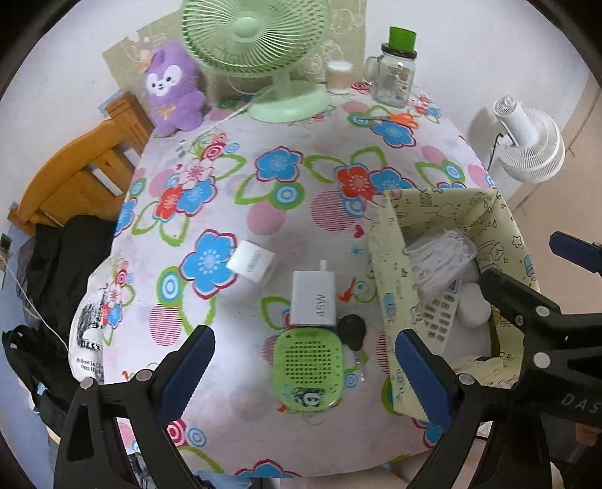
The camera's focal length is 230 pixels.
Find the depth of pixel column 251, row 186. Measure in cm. 32.4 centimeters
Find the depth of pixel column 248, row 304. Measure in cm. 26.0 centimeters
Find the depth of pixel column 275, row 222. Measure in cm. 29.7 centimeters
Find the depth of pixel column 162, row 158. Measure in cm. 38.1 centimeters
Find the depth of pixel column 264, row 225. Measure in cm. 29.7 centimeters
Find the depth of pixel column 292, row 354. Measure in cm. 22.9 centimeters
